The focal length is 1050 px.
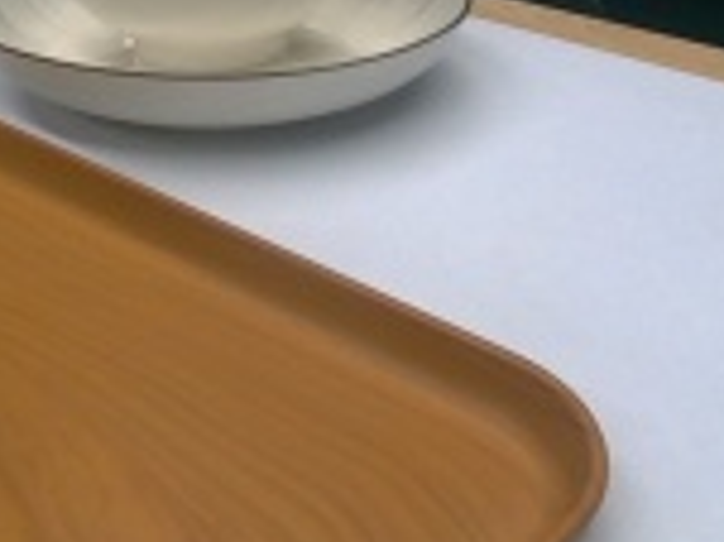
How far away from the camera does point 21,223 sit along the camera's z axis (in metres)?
0.277

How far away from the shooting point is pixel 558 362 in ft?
0.770

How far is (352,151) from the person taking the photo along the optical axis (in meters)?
0.329

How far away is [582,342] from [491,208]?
67 mm

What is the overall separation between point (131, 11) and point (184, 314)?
139mm

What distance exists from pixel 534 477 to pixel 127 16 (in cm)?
21.8

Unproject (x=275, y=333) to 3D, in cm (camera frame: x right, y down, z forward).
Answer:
(-2.0, 1.4, 23.6)

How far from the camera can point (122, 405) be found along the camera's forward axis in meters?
0.211

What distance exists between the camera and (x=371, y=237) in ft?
0.926

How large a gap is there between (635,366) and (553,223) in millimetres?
69

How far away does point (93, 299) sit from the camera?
0.246 m

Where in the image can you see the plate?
(357,59)

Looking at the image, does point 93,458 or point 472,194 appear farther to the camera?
point 472,194

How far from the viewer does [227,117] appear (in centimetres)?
30.9

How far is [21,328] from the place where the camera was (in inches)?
9.21

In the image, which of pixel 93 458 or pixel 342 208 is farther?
pixel 342 208

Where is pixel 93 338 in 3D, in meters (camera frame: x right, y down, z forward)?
(-0.060, 0.015, 0.231)

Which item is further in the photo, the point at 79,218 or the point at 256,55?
the point at 256,55
